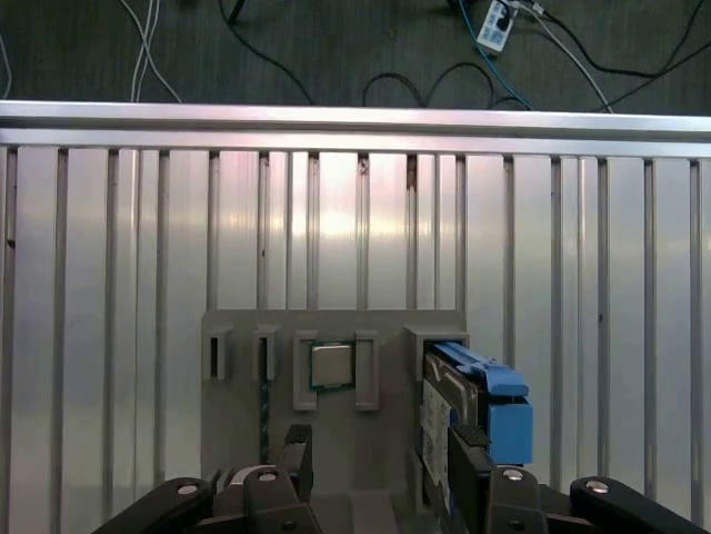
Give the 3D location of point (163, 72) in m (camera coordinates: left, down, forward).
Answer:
(0.513, -0.540, 1.184)

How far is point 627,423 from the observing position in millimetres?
359

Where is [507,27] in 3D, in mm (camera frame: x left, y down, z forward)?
(-424, -673, 1201)

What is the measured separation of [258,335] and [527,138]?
0.267 meters

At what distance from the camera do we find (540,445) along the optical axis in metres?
0.356

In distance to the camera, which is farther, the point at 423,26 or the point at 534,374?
the point at 423,26

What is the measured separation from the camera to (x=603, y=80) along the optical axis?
1.236 m

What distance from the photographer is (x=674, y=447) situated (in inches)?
14.17

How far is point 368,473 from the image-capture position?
1.125ft

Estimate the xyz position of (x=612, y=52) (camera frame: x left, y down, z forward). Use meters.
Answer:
(-0.738, -0.622, 1.238)

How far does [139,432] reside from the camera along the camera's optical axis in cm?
34.5

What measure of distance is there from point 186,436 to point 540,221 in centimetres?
33.3

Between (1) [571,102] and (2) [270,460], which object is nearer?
(2) [270,460]

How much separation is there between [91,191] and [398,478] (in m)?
0.333

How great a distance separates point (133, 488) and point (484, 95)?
1.219 m

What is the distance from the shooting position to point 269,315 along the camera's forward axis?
34.4 centimetres

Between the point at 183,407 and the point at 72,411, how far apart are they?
3.44 inches

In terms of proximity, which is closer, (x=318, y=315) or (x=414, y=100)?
(x=318, y=315)

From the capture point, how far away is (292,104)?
46.85 inches

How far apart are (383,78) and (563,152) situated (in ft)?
3.106

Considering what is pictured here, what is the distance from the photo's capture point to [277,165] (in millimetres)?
355
